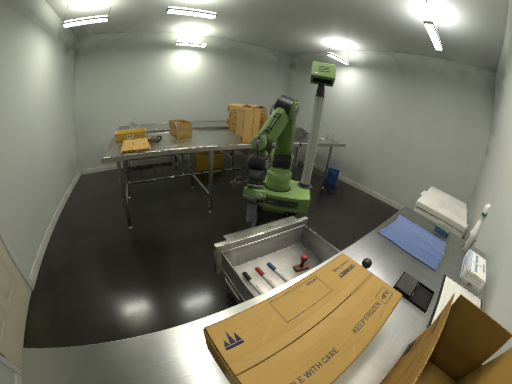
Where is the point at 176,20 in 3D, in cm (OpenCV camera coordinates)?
(-133.3, -287.6, 238.6)

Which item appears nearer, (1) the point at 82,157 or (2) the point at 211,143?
(2) the point at 211,143

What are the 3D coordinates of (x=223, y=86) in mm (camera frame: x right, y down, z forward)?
(-727, -2359, 4113)

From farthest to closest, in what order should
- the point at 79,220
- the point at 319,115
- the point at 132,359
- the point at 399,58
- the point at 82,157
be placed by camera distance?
the point at 82,157 → the point at 399,58 → the point at 79,220 → the point at 319,115 → the point at 132,359

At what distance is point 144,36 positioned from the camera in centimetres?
272.3

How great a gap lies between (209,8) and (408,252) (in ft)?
11.379

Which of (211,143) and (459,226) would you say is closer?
(459,226)

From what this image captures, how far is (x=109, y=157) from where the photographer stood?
4.767 feet

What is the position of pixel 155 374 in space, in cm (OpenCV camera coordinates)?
(-19.3, 35.0, 24.6)

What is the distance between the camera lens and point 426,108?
2.312 meters

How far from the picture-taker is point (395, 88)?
2689 mm

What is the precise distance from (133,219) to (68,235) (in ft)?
2.895

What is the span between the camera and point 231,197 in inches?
115.33

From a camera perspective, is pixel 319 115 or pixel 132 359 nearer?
pixel 132 359

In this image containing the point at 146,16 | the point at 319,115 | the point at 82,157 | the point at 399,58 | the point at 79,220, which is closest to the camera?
the point at 319,115

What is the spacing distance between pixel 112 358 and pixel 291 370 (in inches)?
13.98

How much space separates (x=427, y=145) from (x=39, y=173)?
545.9 centimetres

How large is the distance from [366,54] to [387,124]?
1.479m

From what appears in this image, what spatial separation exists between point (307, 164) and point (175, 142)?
161.7 cm

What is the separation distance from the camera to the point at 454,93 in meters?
1.807

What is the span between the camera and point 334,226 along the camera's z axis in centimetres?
246.3

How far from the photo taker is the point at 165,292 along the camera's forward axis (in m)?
1.346

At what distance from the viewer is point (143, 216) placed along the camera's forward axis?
222.4 cm
